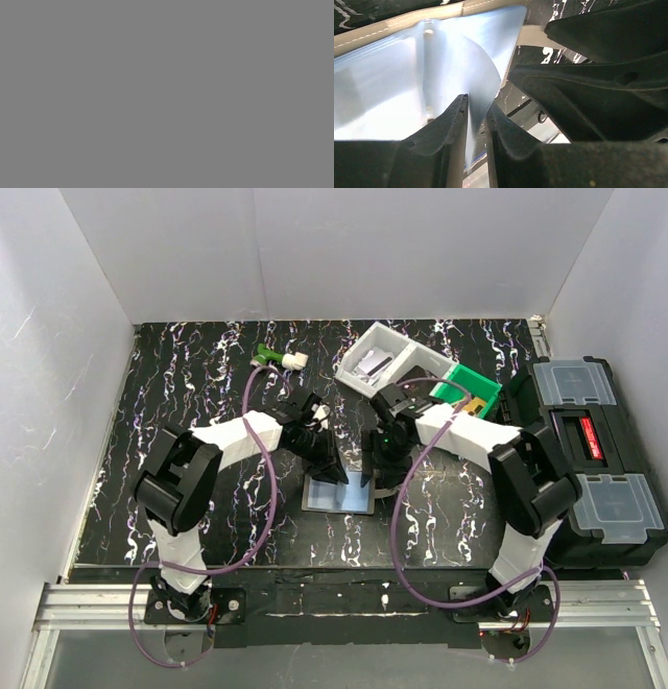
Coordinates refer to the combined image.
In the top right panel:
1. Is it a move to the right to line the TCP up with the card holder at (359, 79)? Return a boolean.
false
